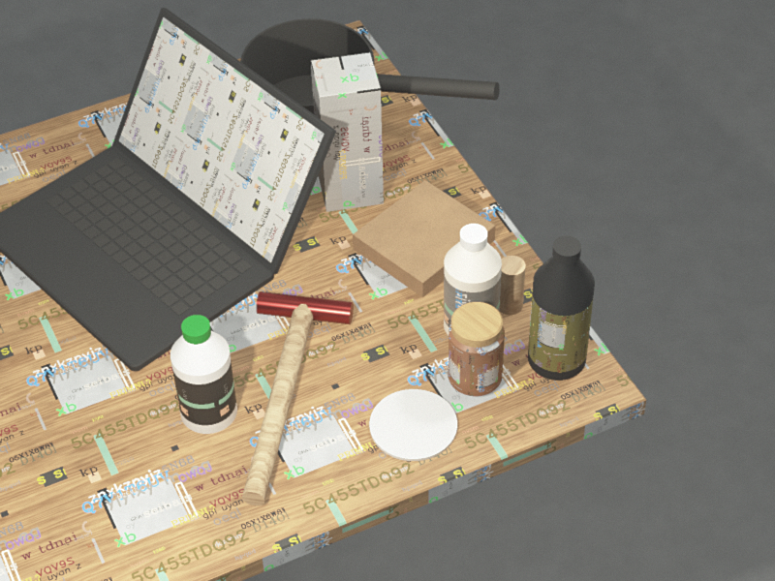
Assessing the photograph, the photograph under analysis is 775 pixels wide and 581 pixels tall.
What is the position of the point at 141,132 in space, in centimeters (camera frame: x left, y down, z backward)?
(30.9, -19.9, -210.8)

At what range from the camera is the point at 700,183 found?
3.415 meters

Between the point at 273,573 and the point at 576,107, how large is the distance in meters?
1.300

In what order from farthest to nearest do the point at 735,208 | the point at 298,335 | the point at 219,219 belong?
1. the point at 735,208
2. the point at 219,219
3. the point at 298,335

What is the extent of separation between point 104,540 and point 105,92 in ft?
6.653

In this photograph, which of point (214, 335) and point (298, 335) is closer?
point (214, 335)

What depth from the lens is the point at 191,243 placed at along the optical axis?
202.2cm

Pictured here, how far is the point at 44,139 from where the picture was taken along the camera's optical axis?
7.117 ft

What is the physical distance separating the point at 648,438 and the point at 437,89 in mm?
1127

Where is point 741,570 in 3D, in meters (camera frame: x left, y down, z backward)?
(-0.591, 0.468, -2.796)

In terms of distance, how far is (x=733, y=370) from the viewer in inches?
121.45

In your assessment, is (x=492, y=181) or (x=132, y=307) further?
(x=492, y=181)

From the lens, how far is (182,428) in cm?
185.1

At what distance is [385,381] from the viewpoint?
6.204ft

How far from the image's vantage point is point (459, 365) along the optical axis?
1.837m

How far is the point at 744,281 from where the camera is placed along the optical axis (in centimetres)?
323.2

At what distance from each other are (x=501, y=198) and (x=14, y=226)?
151.5 centimetres
